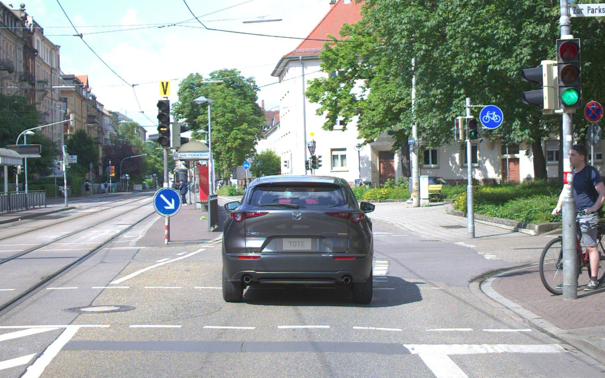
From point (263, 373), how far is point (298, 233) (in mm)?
3929

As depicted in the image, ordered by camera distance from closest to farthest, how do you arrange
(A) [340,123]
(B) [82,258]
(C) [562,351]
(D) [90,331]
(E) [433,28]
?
(C) [562,351] < (D) [90,331] < (B) [82,258] < (E) [433,28] < (A) [340,123]

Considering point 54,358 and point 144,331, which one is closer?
point 54,358

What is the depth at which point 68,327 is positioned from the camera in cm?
1108

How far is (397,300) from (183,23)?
18733 millimetres

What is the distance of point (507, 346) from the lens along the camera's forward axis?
1003cm

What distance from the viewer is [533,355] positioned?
965 cm

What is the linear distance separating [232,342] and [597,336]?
342 cm

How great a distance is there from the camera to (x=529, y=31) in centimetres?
3092

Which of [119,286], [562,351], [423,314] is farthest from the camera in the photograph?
[119,286]

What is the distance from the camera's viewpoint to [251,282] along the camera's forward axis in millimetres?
12489

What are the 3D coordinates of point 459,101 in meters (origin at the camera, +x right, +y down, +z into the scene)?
(4.79, -2.66, 33.95)

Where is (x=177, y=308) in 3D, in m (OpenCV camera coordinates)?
(-1.40, 1.33, 12.49)

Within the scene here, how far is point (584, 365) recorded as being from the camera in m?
9.14

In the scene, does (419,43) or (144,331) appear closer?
(144,331)

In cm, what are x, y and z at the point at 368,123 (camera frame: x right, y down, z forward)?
(446, -441, 7567)

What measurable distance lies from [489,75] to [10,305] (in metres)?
22.8

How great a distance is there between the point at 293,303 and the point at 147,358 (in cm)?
412

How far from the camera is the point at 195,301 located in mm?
13419

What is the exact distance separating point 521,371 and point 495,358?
63 centimetres

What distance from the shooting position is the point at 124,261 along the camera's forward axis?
65.4ft

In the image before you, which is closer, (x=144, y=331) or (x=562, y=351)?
(x=562, y=351)

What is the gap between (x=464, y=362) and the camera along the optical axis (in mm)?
9216
